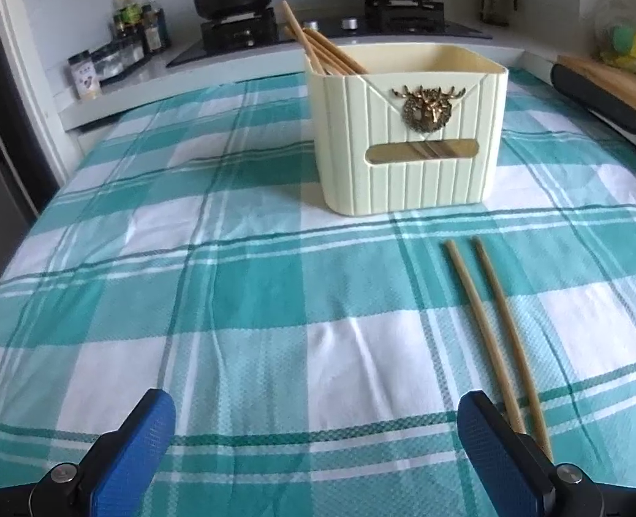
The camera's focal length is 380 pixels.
point (407, 422) distance from lens: 0.185 m
est. distance point (80, 170) to point (407, 422): 0.581 m
range offset point (80, 170) behind point (140, 334): 0.256 m
distance from camera to point (138, 125): 0.608 m
direct distance point (105, 302)–point (138, 125): 0.459 m
point (105, 302) to point (326, 452) depth separation: 0.101 m
point (420, 124) distance from viewpoint: 0.267 m
Euclidean distance point (326, 452) to point (140, 334): 0.159 m
